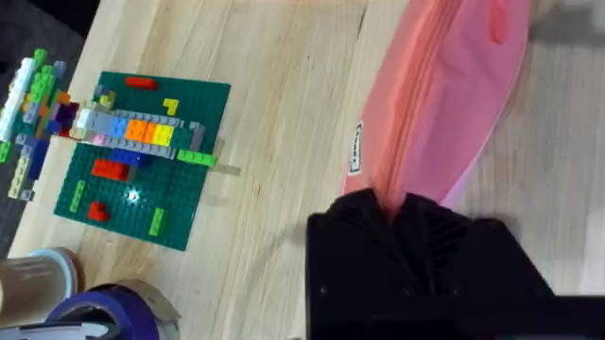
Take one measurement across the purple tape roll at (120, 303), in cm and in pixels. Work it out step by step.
Actual span ~ 7.4 cm
Edges: (63, 301), (155, 322)
Apparent span = sqrt((155 - 63)**2 + (322 - 301)**2) = 94 px
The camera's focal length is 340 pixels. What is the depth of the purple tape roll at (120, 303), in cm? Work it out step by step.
Depth = focal length * actual span / apparent span = 340 * 7.4 / 94 = 26.8 cm
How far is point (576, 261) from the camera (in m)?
0.227
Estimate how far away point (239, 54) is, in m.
0.337
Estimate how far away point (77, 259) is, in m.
0.335
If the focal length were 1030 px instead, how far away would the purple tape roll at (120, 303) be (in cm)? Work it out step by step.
Depth = focal length * actual span / apparent span = 1030 * 7.4 / 94 = 81.1 cm
